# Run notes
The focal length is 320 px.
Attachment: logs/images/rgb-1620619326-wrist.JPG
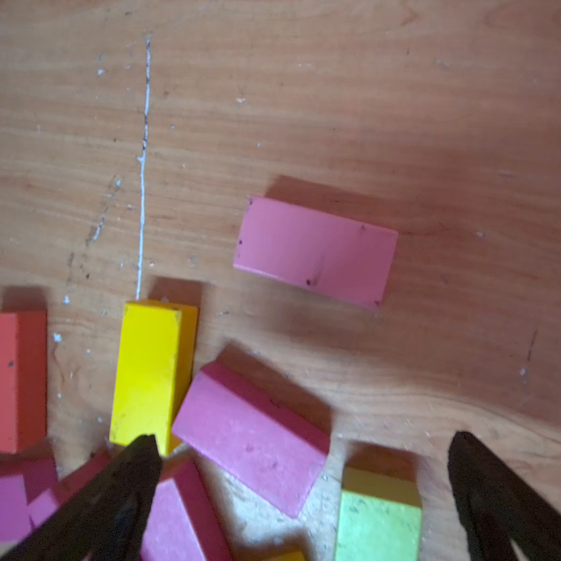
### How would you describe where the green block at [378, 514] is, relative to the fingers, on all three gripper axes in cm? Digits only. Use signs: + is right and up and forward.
(2.6, -4.0, 0.6)

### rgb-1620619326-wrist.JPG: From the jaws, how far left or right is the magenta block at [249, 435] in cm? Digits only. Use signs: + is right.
-2.3

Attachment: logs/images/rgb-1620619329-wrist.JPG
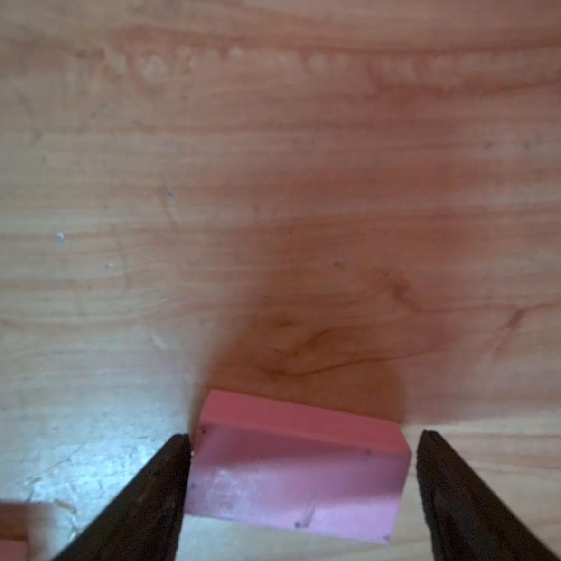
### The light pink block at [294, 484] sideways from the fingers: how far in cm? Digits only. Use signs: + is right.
-0.4

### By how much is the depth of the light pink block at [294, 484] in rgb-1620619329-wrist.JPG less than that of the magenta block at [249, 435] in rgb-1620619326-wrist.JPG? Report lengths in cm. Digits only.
3.9

